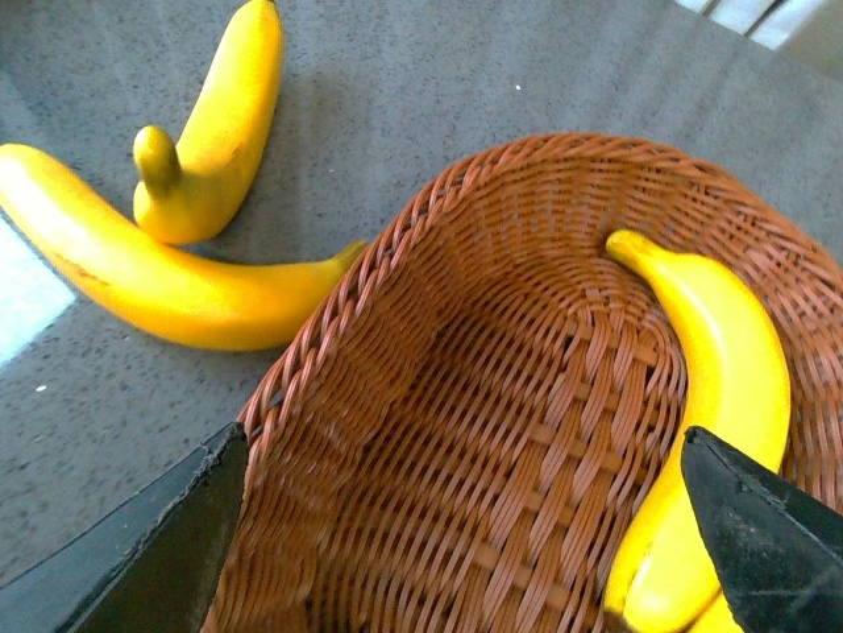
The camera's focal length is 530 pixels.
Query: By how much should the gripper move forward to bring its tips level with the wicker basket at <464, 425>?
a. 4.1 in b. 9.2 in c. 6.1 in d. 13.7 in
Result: a
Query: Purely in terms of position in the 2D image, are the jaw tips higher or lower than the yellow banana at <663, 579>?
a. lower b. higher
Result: b
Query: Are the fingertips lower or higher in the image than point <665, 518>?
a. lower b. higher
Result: b
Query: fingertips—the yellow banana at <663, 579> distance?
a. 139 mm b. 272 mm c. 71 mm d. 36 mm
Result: a
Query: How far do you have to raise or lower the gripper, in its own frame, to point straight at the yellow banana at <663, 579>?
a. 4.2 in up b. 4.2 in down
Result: b
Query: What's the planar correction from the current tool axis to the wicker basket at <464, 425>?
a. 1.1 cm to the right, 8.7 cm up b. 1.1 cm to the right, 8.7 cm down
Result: b
